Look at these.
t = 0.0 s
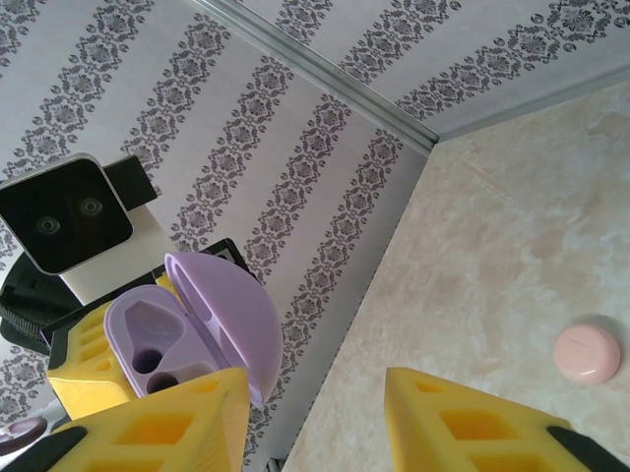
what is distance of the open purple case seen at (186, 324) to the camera 10.9 cm
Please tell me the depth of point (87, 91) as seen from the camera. 65.3 cm
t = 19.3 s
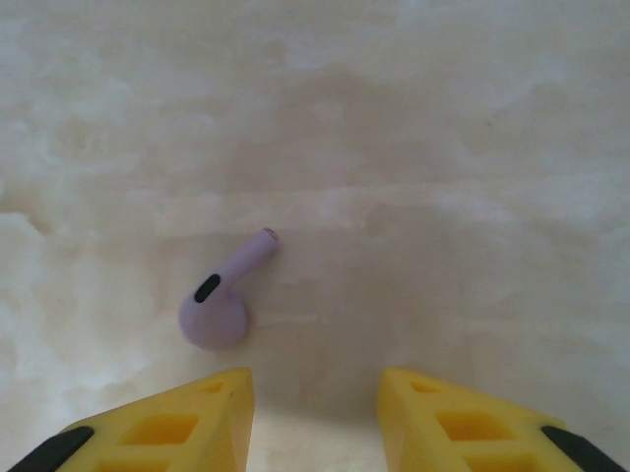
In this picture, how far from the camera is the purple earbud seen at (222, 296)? 9.8 cm
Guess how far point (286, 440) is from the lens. 9.8 cm
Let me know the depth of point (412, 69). 9.4 cm
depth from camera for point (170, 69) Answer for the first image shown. 68.8 cm
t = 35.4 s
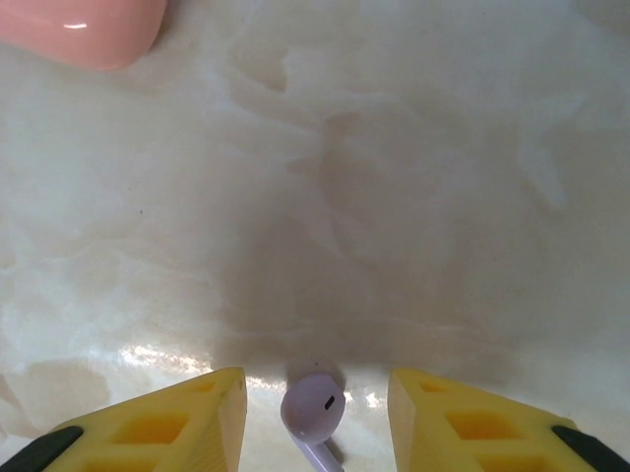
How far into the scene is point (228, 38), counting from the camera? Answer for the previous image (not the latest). 10.3 cm
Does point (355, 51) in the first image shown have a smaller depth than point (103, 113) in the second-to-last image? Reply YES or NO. NO
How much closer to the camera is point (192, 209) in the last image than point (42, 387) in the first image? 55.3 cm
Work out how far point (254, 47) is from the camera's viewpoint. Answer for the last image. 8.7 cm
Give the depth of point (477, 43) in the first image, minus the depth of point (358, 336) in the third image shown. 42.3 cm
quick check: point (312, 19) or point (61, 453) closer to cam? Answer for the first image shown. point (61, 453)
